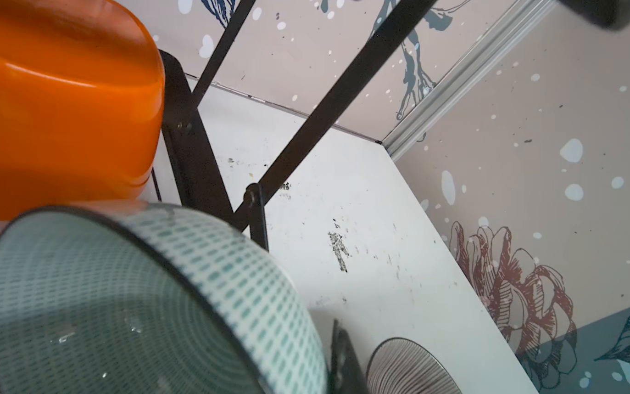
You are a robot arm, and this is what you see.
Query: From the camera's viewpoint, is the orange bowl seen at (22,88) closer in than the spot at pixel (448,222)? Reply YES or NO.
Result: YES
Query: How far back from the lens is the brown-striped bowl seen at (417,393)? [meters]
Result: 0.249 m
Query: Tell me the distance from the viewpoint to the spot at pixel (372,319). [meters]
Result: 0.321 m
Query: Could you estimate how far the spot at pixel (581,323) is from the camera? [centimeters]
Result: 47.3 cm
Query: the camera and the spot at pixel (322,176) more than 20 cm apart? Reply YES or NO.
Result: YES
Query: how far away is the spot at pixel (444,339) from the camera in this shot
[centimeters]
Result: 38.1 cm
